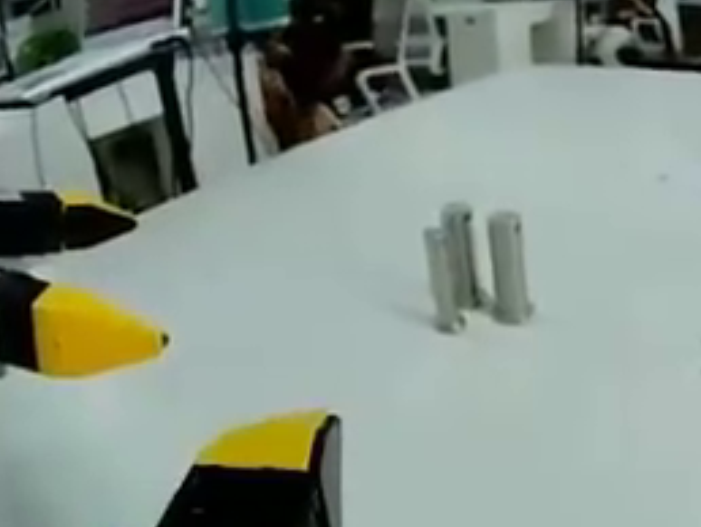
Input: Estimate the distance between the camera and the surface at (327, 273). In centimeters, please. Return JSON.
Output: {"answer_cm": 43.7}
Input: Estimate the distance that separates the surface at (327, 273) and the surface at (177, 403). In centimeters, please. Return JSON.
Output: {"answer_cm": 16.1}
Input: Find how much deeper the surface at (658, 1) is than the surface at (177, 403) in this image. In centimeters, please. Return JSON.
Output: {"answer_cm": 385.2}
